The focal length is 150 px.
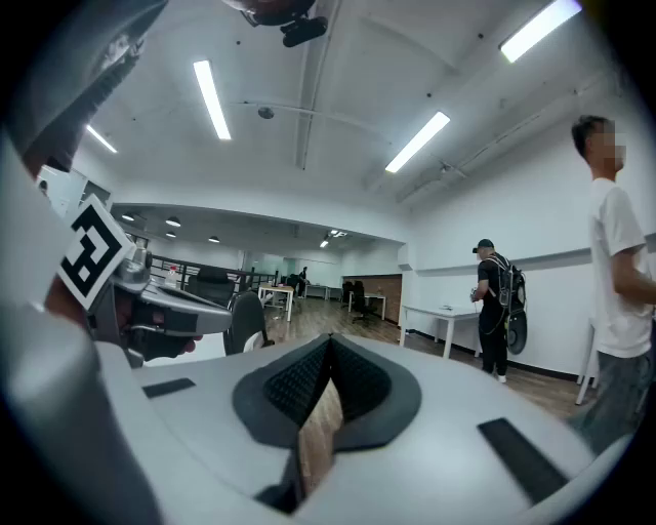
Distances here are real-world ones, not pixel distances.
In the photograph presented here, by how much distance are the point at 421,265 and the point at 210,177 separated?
525.0cm

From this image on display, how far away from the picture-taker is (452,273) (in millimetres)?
2552

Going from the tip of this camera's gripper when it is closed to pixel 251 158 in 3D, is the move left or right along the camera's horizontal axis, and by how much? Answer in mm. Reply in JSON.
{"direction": "left", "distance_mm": 1801}

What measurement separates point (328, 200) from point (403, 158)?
1773mm

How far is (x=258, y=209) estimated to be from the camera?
296.3cm

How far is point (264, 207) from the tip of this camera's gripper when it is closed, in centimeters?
337.6

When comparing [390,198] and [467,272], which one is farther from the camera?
[390,198]

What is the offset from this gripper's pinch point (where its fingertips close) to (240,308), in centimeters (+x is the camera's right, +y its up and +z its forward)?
(-30.6, -11.7, 38.3)

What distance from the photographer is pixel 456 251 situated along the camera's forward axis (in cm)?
243.8

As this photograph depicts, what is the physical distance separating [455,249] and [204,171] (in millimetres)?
5620

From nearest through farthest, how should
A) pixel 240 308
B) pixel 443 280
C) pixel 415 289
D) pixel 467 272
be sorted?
pixel 240 308 < pixel 467 272 < pixel 443 280 < pixel 415 289

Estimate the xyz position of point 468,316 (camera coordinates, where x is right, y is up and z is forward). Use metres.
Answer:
(1.929, -0.784, 1.653)

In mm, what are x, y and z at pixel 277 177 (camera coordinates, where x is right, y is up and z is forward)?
(-1156, 1812, 3117)

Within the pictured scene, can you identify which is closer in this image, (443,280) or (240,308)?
(240,308)

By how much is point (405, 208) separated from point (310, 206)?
2.492m

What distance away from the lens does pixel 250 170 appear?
2998 millimetres

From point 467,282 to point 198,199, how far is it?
5641mm

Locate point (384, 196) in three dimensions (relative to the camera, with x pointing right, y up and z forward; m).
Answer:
(1.406, 1.610, 3.666)

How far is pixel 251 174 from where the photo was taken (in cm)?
299.9

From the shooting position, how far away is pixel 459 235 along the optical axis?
7.852ft

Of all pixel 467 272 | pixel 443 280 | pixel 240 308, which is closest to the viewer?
pixel 240 308

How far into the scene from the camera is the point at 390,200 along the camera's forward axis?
12.082ft

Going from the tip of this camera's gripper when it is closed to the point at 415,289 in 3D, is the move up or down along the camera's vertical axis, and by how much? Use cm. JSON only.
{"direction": "down", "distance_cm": 66.0}

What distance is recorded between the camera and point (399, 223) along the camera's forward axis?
3.638 m

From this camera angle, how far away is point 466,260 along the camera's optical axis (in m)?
2.215

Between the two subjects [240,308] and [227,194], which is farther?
[227,194]

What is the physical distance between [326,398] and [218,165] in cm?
460.4
